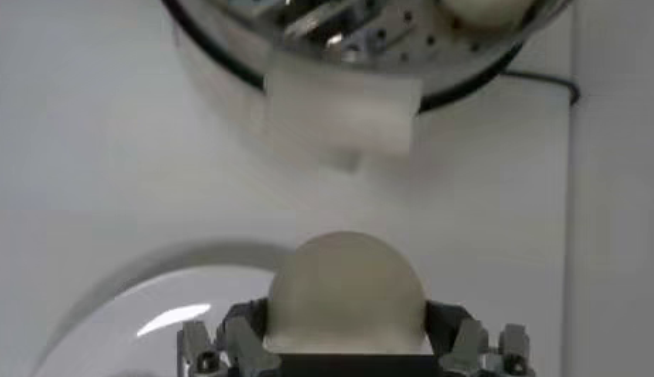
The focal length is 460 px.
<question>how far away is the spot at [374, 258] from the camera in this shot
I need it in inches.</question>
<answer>9.0</answer>
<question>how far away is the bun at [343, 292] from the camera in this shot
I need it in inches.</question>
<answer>8.6</answer>
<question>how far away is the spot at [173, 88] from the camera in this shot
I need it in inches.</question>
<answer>17.3</answer>
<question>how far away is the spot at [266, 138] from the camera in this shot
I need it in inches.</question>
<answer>17.4</answer>
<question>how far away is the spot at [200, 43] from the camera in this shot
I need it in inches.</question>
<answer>11.3</answer>
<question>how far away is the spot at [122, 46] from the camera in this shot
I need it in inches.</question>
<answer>17.4</answer>
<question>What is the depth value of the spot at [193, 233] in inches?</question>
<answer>16.2</answer>
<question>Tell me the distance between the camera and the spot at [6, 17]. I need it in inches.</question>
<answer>17.0</answer>
